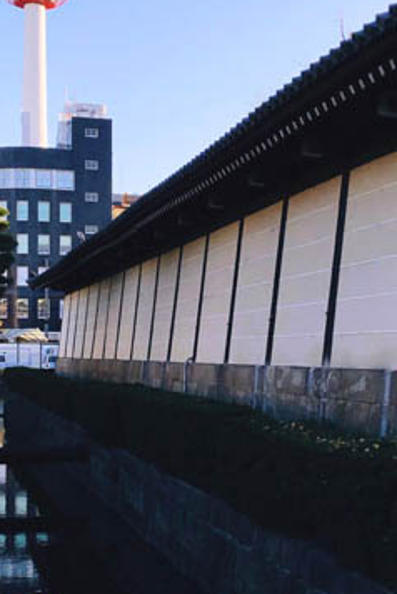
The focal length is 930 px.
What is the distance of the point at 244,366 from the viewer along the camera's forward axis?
12180 mm

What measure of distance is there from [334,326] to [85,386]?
9799 millimetres

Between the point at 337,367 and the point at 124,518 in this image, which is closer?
the point at 337,367

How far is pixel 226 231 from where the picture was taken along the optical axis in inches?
573

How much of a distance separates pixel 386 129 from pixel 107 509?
9562 millimetres

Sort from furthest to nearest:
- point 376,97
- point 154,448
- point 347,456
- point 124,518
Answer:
point 124,518
point 154,448
point 376,97
point 347,456

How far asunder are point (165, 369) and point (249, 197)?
14.1 ft

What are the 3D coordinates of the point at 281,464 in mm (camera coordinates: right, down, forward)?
(697, 1417, 7768)

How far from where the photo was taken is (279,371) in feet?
35.9

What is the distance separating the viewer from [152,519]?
13.2 metres

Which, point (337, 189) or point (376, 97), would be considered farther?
point (337, 189)

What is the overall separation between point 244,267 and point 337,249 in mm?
3244

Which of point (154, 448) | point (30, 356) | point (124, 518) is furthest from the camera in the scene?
point (30, 356)

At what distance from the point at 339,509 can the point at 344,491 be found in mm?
165

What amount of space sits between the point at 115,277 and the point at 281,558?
16117 mm

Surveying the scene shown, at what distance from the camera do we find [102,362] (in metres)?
22.9

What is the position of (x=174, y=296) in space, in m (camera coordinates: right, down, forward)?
(-0.45, 0.00, 17.32)

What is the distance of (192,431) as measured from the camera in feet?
35.4

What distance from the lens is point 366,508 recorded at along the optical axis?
604 cm

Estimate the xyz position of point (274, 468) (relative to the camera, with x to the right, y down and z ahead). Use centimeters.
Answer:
(66, 148, 796)

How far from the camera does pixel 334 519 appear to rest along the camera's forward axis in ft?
21.6

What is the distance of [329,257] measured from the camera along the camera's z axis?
10.5 metres

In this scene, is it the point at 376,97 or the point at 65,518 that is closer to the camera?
the point at 376,97
